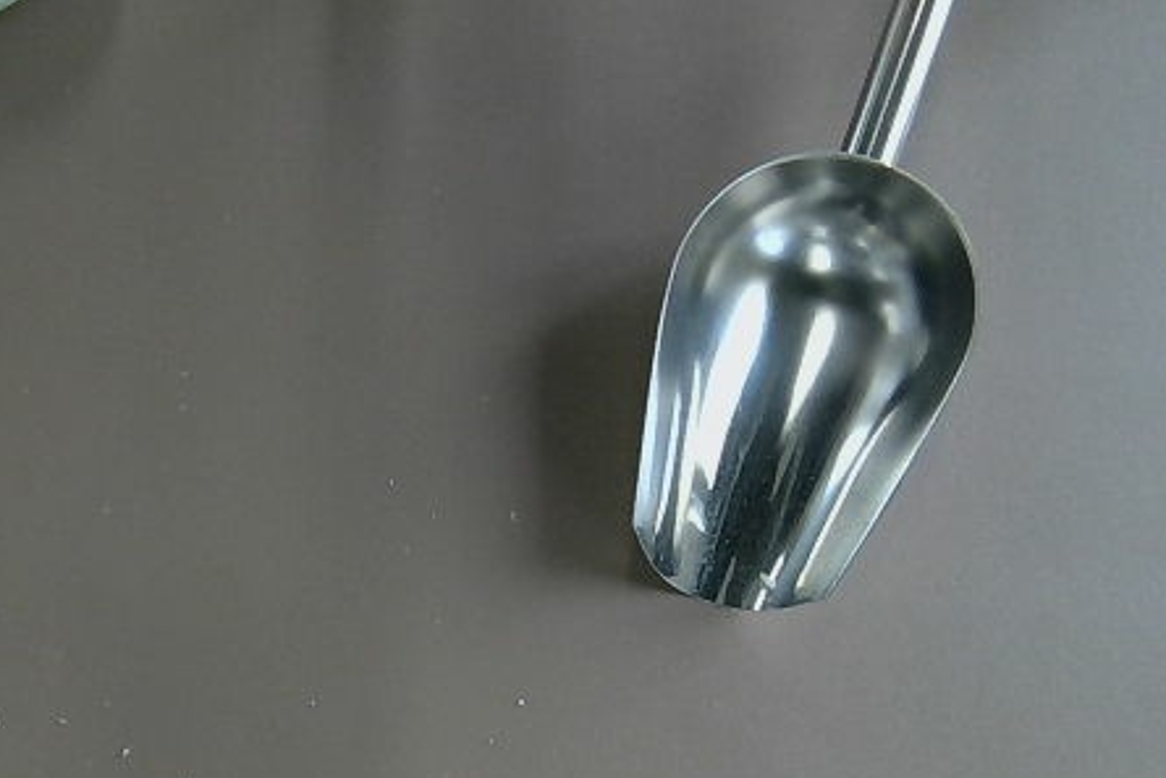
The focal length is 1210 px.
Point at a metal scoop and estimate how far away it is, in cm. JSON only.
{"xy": [818, 297], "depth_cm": 39.5}
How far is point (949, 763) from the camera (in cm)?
39.9
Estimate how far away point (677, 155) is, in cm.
42.8
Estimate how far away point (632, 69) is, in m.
0.433
